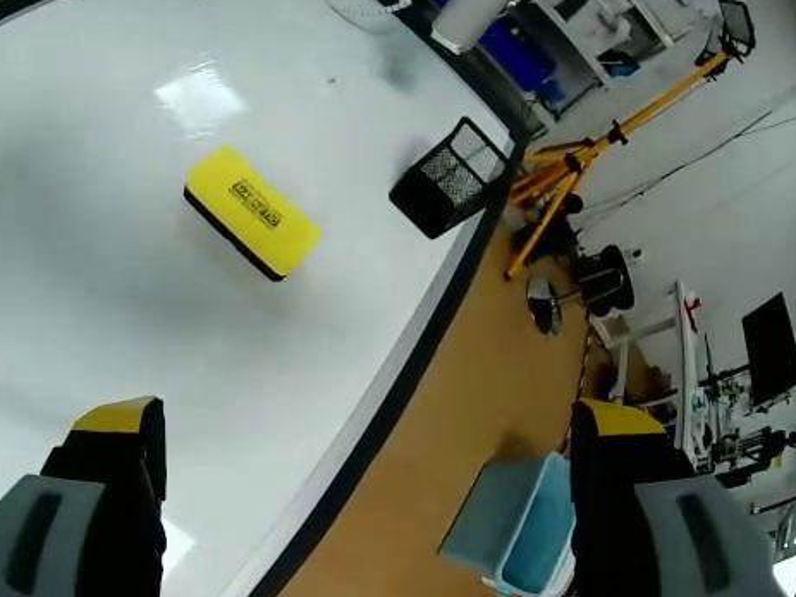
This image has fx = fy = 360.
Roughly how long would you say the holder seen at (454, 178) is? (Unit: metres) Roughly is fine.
Around 0.12 metres.
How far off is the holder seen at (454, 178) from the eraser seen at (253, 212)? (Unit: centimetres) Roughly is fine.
Around 19 centimetres.
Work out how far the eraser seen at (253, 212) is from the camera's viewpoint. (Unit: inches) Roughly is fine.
Around 10 inches.
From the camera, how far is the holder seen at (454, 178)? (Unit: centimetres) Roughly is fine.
Around 34 centimetres.
